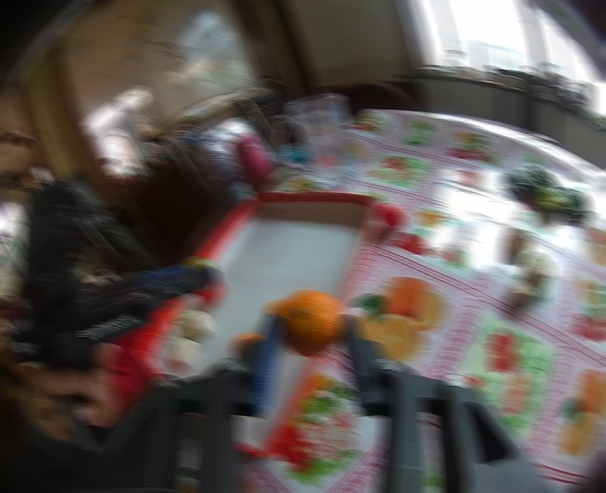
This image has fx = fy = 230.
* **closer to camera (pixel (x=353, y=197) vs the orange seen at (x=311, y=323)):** The orange seen at (x=311, y=323).
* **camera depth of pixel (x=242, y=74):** 116.7 centimeters.
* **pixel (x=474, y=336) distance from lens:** 15.8 centimeters.
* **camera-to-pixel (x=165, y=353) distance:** 23.0 centimeters.
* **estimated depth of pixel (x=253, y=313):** 24.4 centimeters.
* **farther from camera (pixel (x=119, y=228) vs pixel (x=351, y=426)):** Pixel (x=119, y=228).
